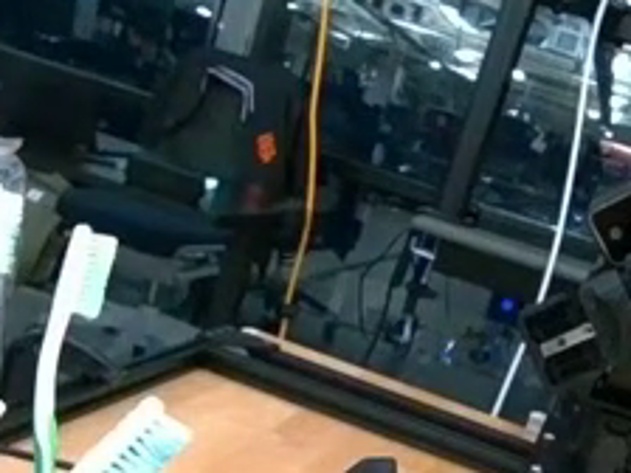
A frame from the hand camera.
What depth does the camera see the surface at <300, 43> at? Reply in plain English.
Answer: The photo places the surface at <300, 43> at a depth of 3.77 metres.
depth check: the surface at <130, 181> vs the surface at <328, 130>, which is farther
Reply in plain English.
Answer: Seen from the camera, of the surface at <130, 181> and the surface at <328, 130> the further one is the surface at <328, 130>.
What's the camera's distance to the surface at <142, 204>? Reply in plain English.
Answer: The surface at <142, 204> sits 2.19 metres from the camera.
